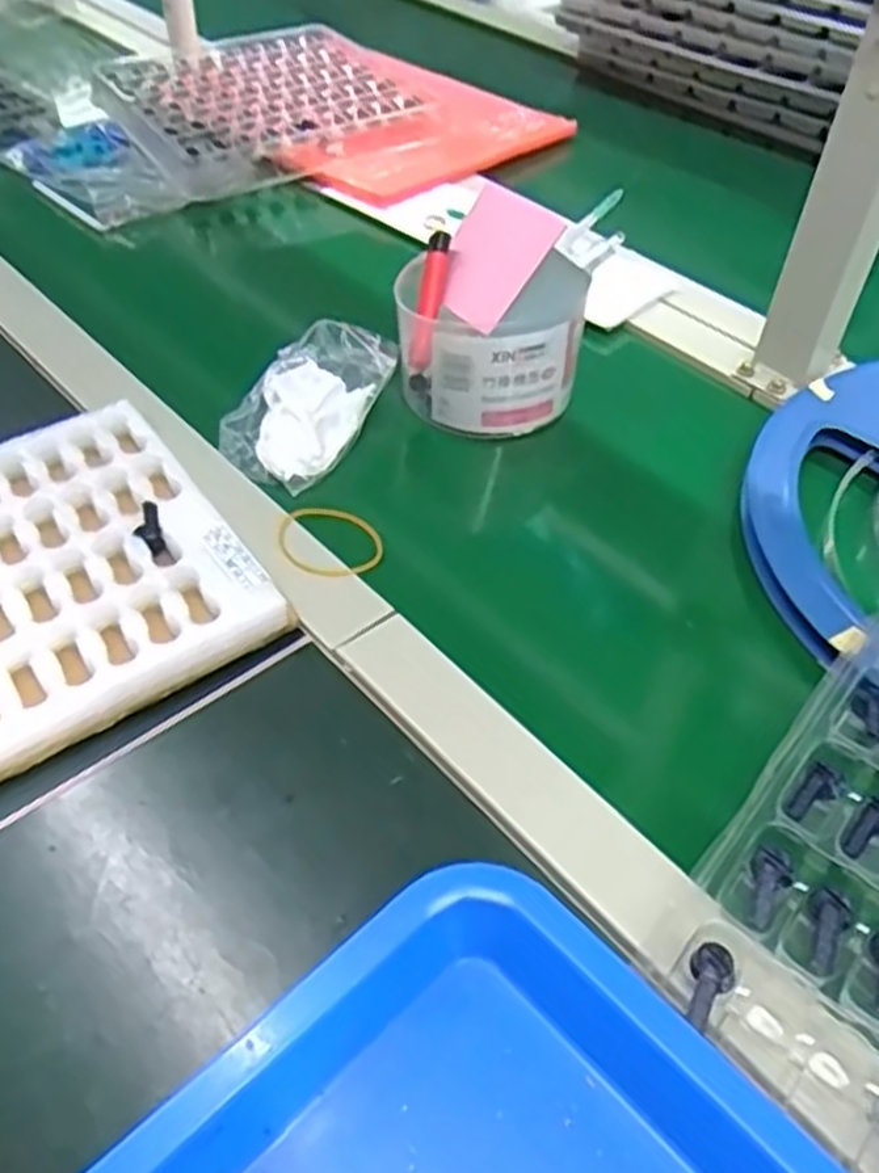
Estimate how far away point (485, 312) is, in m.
0.517
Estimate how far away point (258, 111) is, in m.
0.843
